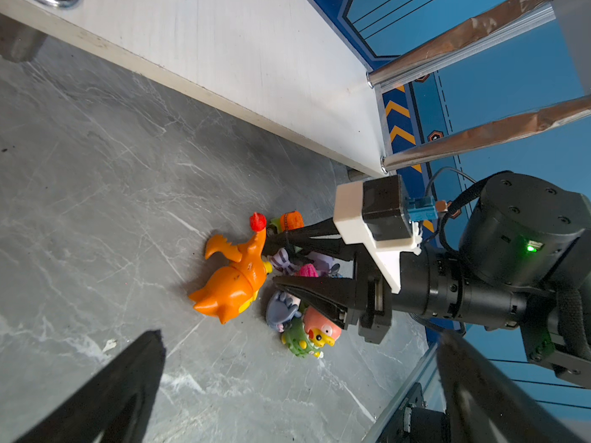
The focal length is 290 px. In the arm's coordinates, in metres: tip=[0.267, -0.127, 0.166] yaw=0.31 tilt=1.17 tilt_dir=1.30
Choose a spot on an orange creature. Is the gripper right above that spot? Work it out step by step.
Orange creature: pixel (230, 292)
Where the gripper would land: (99, 334)
Gap right in the image ≈ 0.073 m
Gap up in the image ≈ 0.026 m
Image right, in the arm's axes = (cos(yaw), sin(yaw)) = (cos(0.31), sin(0.31)) = (0.952, 0.305)
Image up, in the arm's axes = (-sin(yaw), cos(yaw)) = (-0.305, 0.952)
Move = gap right × image right + gap up × image up = 0.073 × (0.952, 0.305) + 0.026 × (-0.305, 0.952) = (0.062, 0.047) m
Target = tip + move = (0.267, -0.127) + (0.062, 0.047) = (0.329, -0.080) m
Length of the move = √(0.062² + 0.047²) = 0.078 m
Lined up (within 0.02 m)? 0.078 ≥ 0.02, so no
